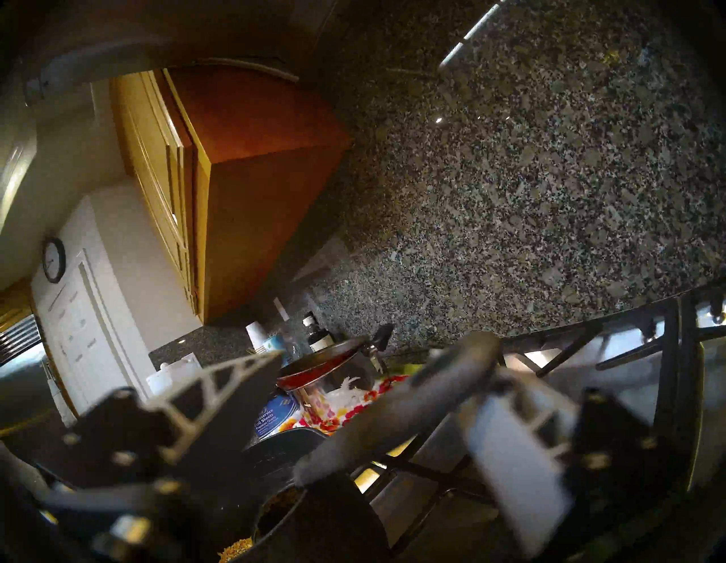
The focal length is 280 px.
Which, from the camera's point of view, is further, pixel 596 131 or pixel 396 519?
pixel 596 131

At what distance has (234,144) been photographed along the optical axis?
40.0 centimetres

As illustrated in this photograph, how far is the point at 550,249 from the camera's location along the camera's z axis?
0.348m

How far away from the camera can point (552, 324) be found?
1.265 ft

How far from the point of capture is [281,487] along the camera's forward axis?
0.741 feet

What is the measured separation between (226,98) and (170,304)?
135.9 centimetres

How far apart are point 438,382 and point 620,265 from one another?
37.0 centimetres

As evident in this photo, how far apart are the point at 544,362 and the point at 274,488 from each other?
0.321m

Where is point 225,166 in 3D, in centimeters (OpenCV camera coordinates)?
(-19.6, -16.8, 39.0)

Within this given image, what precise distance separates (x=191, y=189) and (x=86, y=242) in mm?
1580

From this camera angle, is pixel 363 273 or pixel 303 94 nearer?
pixel 303 94

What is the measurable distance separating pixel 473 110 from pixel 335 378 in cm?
46.0

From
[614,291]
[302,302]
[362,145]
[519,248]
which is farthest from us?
[302,302]

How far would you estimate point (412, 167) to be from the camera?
0.456 m

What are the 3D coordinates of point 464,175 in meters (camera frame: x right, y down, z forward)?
(0.158, -0.154, 0.397)

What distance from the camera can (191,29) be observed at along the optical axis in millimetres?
325

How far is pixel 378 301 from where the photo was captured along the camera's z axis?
0.680 metres

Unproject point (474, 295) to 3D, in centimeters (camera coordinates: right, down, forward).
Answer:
(20.2, 2.8, 46.8)

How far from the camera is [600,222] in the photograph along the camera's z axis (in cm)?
28.9

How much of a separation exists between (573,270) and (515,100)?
0.757 feet

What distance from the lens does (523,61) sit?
27.3cm

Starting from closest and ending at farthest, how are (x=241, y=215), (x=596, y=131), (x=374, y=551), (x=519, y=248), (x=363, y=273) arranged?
(x=374, y=551) → (x=596, y=131) → (x=519, y=248) → (x=241, y=215) → (x=363, y=273)

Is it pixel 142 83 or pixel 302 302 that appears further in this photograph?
pixel 302 302
